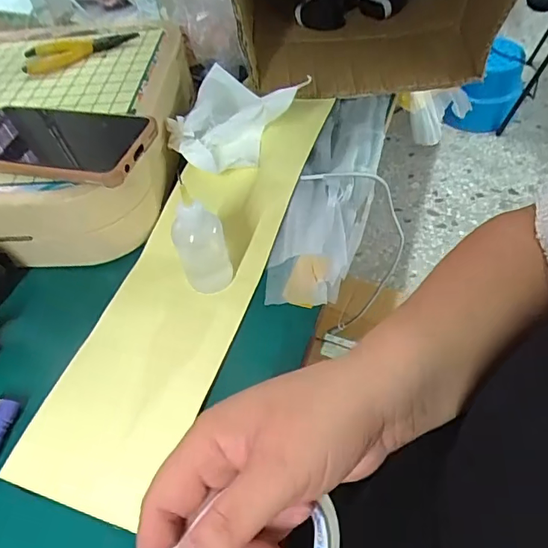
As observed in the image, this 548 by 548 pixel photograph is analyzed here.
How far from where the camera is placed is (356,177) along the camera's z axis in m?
0.451

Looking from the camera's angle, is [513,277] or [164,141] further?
[164,141]

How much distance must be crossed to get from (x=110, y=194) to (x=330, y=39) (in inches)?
15.31

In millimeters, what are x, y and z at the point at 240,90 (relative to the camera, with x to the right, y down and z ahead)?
(-35, -190, 491)

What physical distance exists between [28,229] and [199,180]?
0.144 metres

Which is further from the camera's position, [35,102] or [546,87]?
[546,87]

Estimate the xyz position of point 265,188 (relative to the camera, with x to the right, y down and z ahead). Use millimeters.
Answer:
(-8, -77, 431)

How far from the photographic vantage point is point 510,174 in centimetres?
149.8

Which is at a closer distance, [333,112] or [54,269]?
[54,269]

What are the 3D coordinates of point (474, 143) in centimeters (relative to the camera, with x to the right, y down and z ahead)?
(67.1, -43.7, 159.0)

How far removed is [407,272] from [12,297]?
3.516 feet

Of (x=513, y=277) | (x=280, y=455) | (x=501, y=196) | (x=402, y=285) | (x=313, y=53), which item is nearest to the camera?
(x=280, y=455)

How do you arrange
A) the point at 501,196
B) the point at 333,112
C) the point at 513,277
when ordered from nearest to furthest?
the point at 513,277
the point at 333,112
the point at 501,196

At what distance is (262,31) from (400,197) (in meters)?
0.948

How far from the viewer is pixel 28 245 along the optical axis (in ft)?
1.284

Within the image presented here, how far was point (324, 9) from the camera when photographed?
2.152ft

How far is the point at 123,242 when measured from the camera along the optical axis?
0.402m

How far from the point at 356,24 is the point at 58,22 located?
0.379 m

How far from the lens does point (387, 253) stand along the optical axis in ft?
4.455

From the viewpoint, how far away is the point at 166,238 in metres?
0.382

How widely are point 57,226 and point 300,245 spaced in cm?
19.3

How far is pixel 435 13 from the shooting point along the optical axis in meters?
0.621

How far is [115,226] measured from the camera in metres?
0.387
